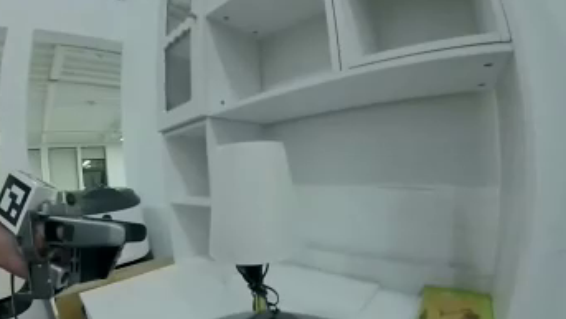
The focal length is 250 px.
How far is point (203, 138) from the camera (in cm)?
95.8
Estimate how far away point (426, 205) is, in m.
0.59
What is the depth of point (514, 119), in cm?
33.1
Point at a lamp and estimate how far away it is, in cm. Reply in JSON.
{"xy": [246, 197], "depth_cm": 34.4}
